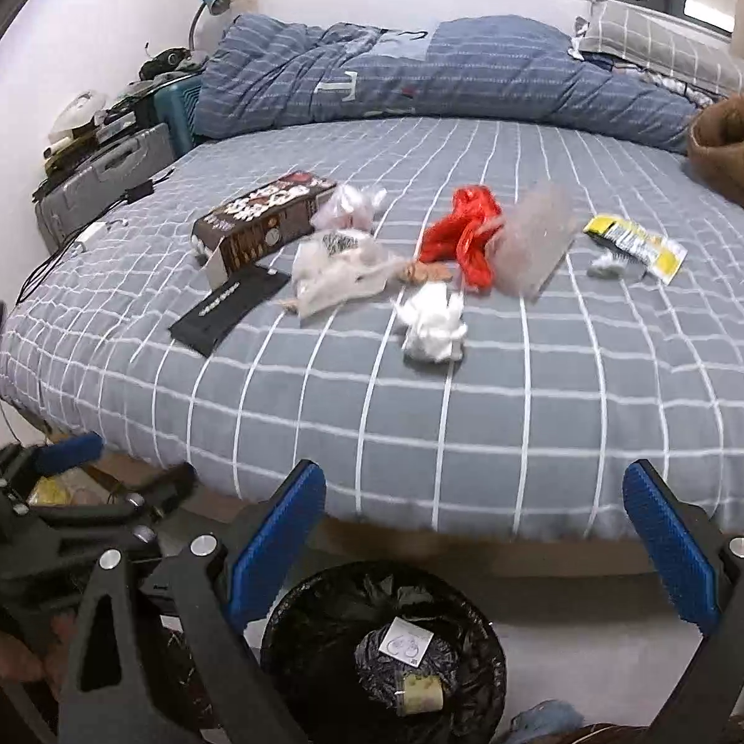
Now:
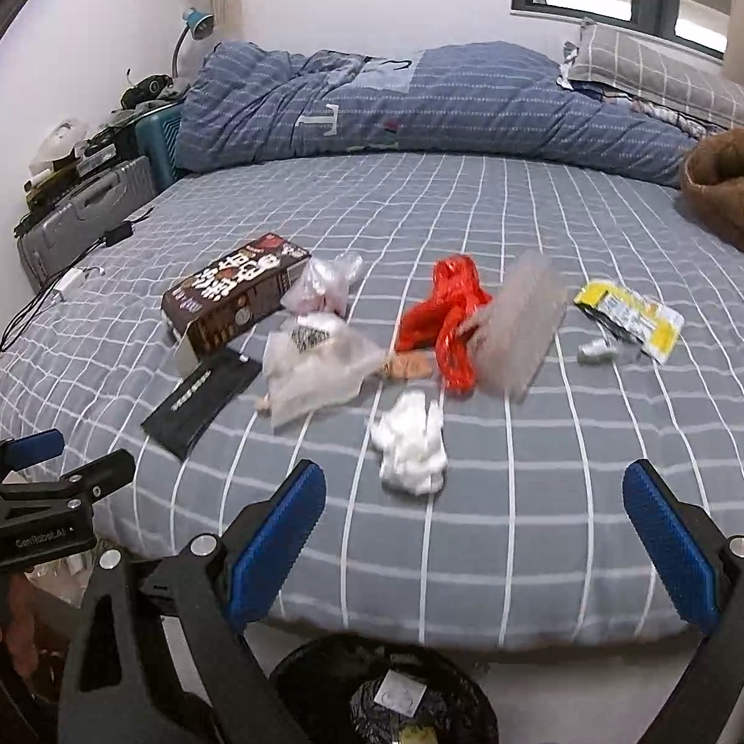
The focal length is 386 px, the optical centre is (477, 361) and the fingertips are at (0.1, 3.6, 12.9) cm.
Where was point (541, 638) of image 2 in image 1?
[556, 528]
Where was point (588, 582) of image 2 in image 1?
[602, 462]
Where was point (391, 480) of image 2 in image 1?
[414, 348]
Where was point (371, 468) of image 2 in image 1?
[393, 349]
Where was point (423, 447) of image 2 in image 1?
[445, 317]
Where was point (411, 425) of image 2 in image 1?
[433, 302]
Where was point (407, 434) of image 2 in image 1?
[430, 308]
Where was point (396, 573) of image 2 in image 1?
[414, 443]
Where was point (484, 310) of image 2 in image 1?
[502, 218]
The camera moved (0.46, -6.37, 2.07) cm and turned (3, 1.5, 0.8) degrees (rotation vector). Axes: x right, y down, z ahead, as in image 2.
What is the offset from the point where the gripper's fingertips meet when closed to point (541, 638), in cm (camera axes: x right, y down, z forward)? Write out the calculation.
Match in image 1: (556, 528)
Lens distortion: too large to triangulate
Estimated depth: about 19.6 cm
Right of the camera: about 4.0 cm
Down from the camera: about 17.5 cm
From the fingertips = (right, down, depth) - fingertips = (4.0, 17.5, 19.6) - (0.1, 3.6, 12.9) = (3.9, 13.9, 6.7) cm
Between the fingers? no
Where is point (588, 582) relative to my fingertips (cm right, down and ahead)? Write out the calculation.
Match in image 1: (602, 462)
Lens distortion: too large to triangulate
Estimated depth: about 20.1 cm
Right of the camera: about 6.8 cm
Down from the camera: about 13.5 cm
From the fingertips = (right, down, depth) - fingertips = (6.8, 13.5, 20.1) - (0.1, 3.6, 12.9) = (6.7, 9.9, 7.2) cm
Between the fingers? no
